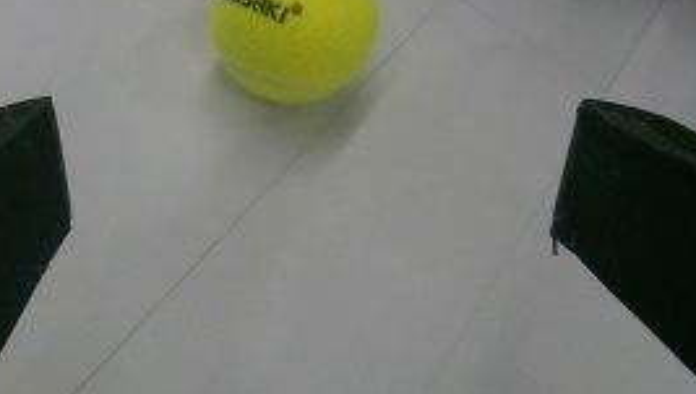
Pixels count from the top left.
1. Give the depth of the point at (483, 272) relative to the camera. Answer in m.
0.23 m
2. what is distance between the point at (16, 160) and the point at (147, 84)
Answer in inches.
7 in
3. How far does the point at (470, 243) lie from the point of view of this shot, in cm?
24 cm
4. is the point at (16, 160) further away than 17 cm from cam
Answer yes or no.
no
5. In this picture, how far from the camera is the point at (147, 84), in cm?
24 cm
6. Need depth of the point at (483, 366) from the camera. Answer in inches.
9 in
